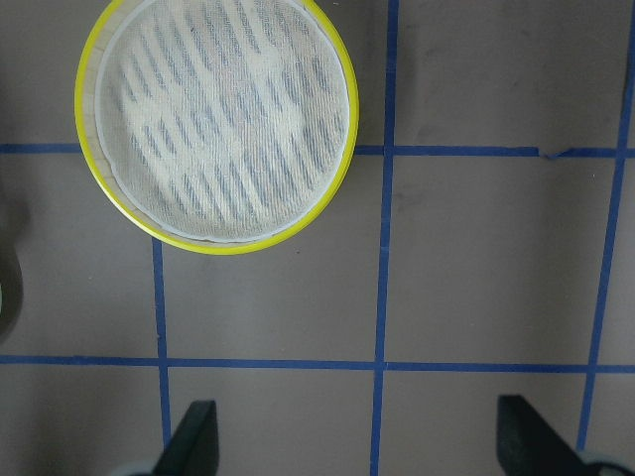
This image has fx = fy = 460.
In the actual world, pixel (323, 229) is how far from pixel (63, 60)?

roughly 310 millimetres

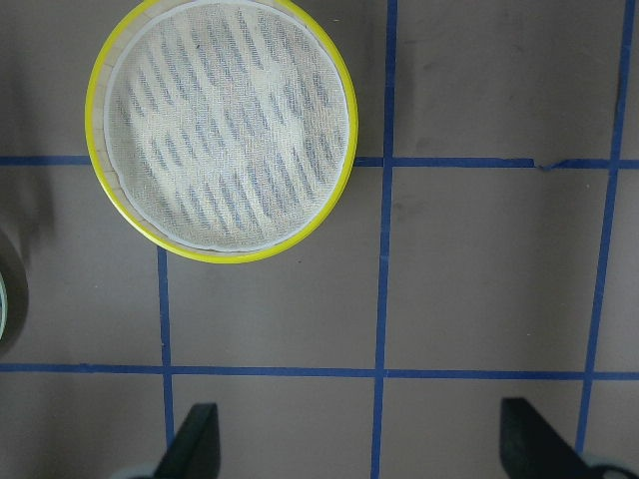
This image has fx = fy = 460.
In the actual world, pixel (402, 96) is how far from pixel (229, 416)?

roughly 408 millimetres

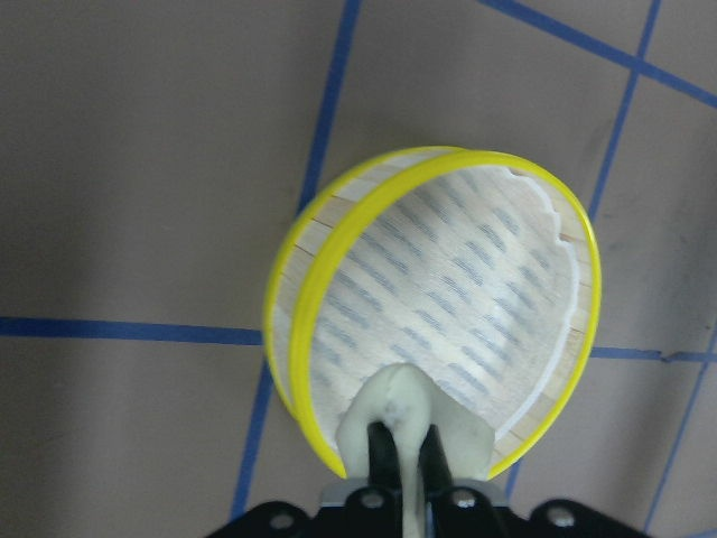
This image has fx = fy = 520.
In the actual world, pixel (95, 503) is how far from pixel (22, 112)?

roughly 217 millimetres

